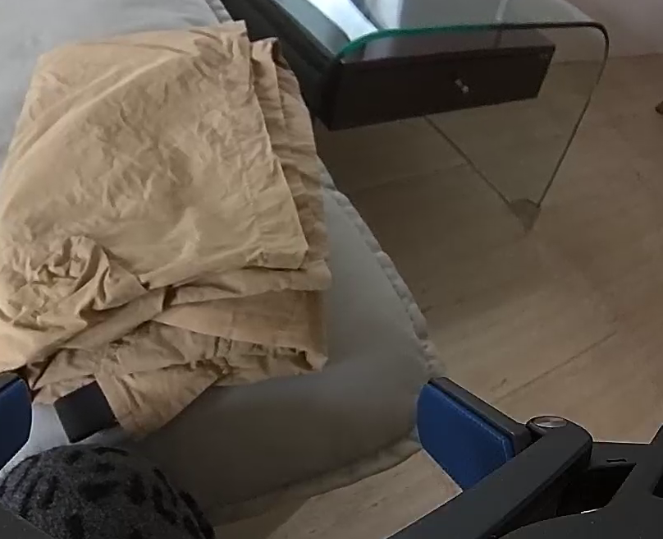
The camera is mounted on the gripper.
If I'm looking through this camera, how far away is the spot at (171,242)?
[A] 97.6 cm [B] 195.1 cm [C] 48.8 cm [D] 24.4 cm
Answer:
[D] 24.4 cm
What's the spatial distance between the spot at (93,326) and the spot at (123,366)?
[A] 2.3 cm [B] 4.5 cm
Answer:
[A] 2.3 cm
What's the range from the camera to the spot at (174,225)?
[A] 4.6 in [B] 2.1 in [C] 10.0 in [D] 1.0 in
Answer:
[C] 10.0 in
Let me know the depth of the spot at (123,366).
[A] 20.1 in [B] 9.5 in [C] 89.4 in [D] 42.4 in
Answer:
[B] 9.5 in
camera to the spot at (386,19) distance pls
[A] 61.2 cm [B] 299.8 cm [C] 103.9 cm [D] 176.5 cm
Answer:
[A] 61.2 cm
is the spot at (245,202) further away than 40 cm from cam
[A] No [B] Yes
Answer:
[A] No
